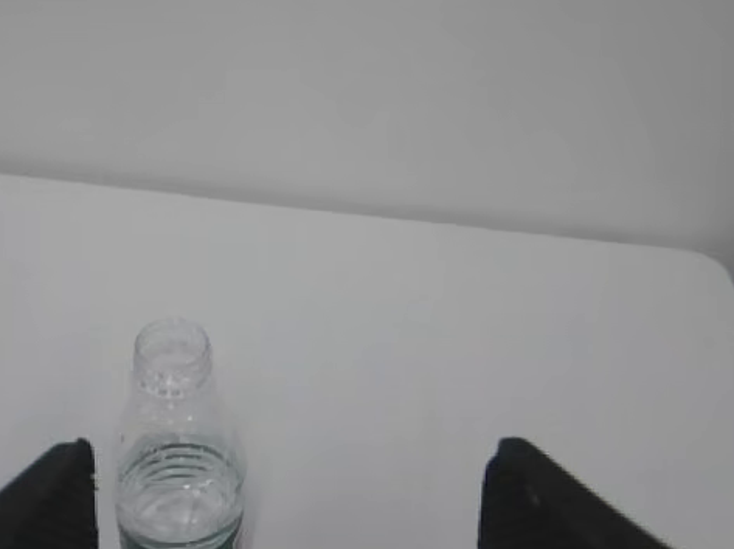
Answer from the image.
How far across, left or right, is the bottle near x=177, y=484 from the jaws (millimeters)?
left 42

